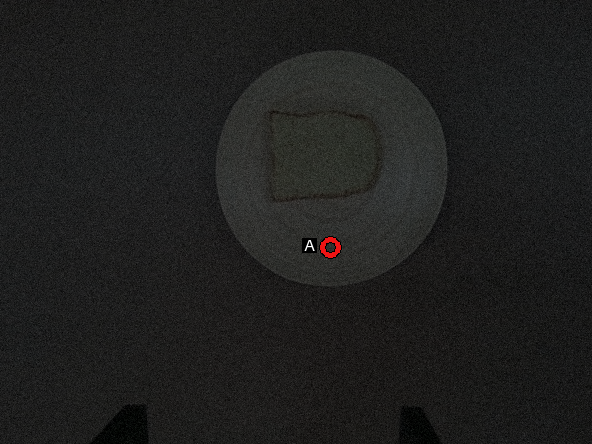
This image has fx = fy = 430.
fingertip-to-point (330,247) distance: 44.5 centimetres.
